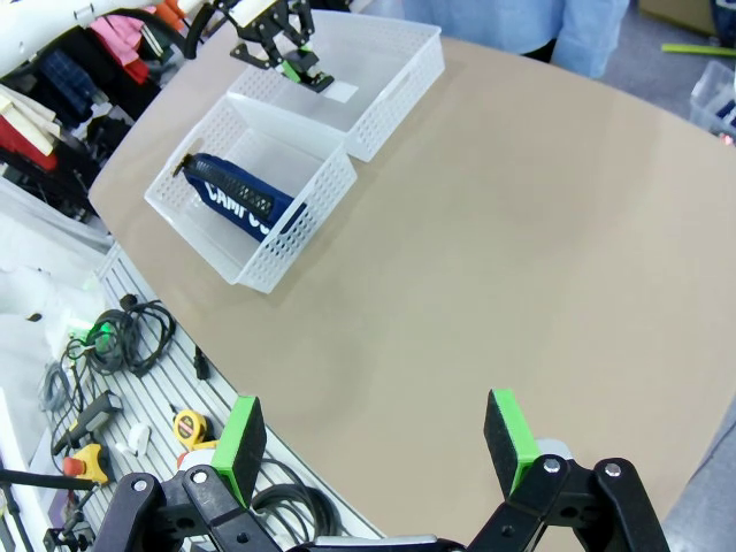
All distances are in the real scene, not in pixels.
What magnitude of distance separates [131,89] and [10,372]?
134.3 centimetres

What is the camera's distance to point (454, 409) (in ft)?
1.296

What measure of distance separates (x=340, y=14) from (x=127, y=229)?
549 millimetres

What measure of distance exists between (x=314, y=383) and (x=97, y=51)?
5.869ft

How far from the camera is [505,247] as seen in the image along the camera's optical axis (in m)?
0.433

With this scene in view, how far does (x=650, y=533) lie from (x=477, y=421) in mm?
332

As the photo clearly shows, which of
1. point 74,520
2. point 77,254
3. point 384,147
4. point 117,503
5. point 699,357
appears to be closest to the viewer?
point 117,503

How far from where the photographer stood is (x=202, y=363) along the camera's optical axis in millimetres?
690

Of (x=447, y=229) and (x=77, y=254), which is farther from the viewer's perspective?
(x=77, y=254)

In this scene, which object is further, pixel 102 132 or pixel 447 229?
pixel 102 132

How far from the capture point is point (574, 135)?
0.445 metres

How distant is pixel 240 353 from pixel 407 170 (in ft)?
1.026

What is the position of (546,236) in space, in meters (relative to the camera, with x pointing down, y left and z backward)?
(-0.051, -0.191, -0.420)

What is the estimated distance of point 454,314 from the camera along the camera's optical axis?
429 millimetres

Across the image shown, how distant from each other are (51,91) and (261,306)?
172.4cm

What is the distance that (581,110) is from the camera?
451 mm

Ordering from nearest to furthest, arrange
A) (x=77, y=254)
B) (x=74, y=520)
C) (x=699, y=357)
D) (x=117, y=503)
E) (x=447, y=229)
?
1. (x=117, y=503)
2. (x=699, y=357)
3. (x=447, y=229)
4. (x=74, y=520)
5. (x=77, y=254)

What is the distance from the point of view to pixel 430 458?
38.6cm

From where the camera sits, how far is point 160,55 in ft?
5.181

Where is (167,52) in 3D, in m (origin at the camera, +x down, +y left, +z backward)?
(-1.090, 0.947, -1.599)

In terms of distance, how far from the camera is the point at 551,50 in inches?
23.05

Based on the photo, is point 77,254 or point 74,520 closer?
point 74,520

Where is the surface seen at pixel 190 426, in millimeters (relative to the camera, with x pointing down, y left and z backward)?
(235, 295, -624)
